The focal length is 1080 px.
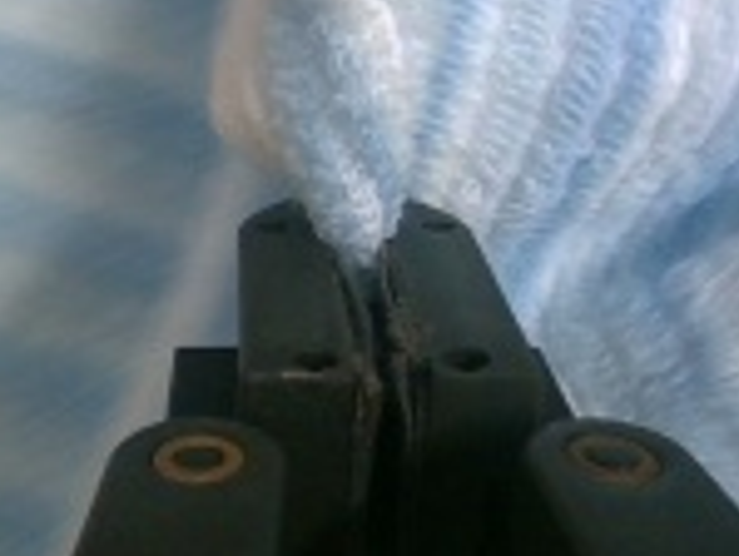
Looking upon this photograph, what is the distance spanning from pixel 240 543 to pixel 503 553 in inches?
0.98

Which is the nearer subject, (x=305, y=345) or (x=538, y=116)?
(x=305, y=345)

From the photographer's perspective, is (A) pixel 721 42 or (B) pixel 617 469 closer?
(B) pixel 617 469

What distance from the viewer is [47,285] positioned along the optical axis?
0.476 feet

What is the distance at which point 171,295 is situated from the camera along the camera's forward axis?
0.143 meters

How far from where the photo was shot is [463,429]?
8.2cm

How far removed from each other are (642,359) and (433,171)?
4.2cm

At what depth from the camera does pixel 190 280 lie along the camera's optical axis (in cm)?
14.5

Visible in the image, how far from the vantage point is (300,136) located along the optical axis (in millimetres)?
114

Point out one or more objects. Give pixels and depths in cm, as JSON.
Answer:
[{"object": "towel", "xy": [582, 7], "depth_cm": 14.0}]

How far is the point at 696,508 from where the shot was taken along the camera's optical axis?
7.1 centimetres

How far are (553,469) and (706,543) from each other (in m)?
0.011

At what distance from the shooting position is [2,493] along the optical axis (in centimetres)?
14.0

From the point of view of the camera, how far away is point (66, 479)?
0.140 metres

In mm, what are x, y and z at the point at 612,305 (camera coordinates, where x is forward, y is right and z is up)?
(152, 33, -4)

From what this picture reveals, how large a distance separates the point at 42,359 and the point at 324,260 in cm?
5.7

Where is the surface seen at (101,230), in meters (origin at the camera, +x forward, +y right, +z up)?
(0.146, -0.037, 0.007)
